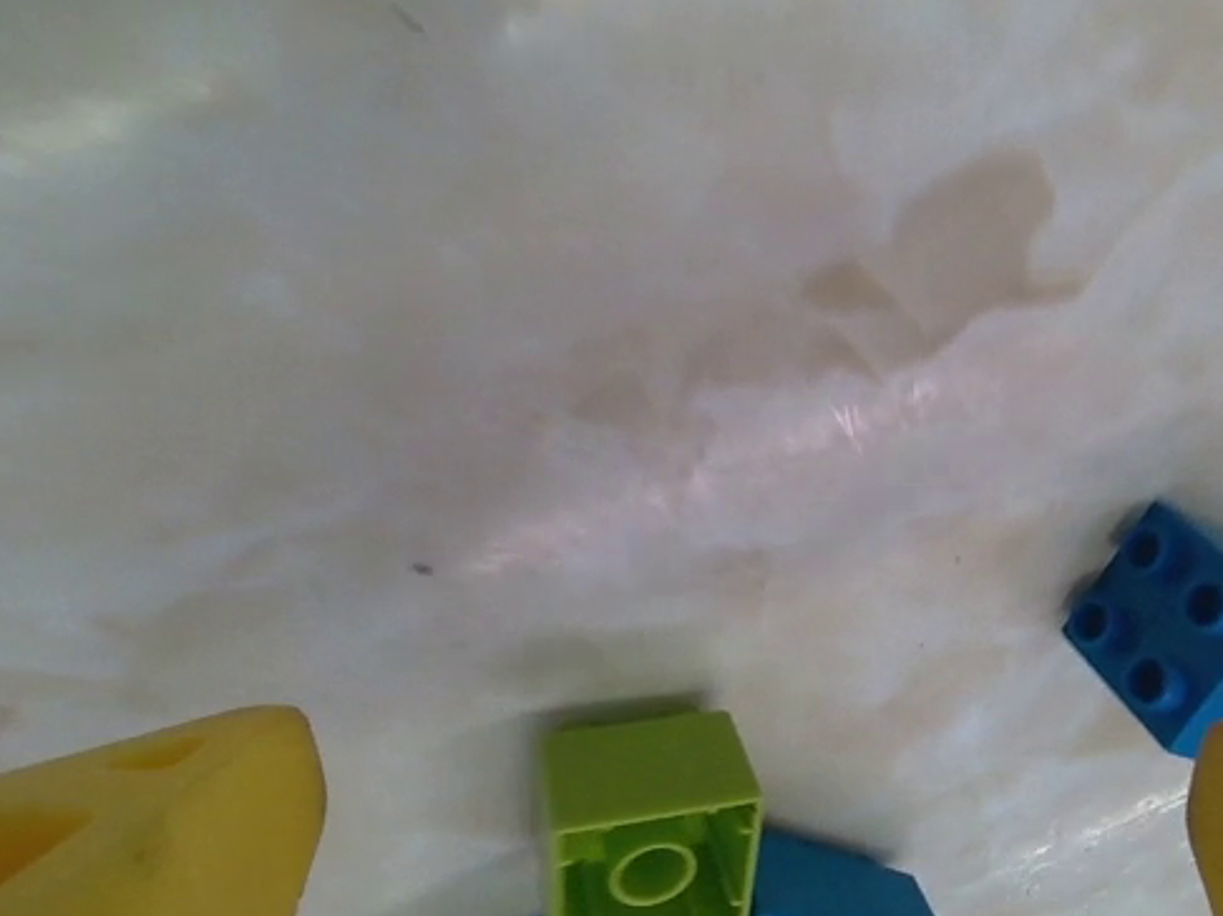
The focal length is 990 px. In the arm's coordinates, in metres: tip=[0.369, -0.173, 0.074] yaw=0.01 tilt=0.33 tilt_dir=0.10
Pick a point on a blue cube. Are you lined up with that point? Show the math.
Blue cube: at (1204, 632)
Where the gripper would land: (626, 477)
Gap right in the picture ~ 0.087 m
Gap up in the picture ~ -0.029 m
Picture right, in the arm's axes = (cos(yaw), sin(yaw)) = (cos(0.01), sin(0.01)) = (1.000, 0.010)
Picture up, in the arm's axes = (-sin(yaw), cos(yaw)) = (-0.010, 1.000)
Move = gap right * picture right + gap up * picture up = 0.087 * (1.000, 0.010) + (-0.029) * (-0.010, 1.000) = (0.087, -0.028) m
New position = tip + move = (0.369, -0.173) + (0.087, -0.028) = (0.456, -0.201) m
Distance to move = sqrt(0.087**2 + (-0.028)**2) = 0.091 m
Lined up (within 0.02 m)? 0.091 >= 0.02, so no
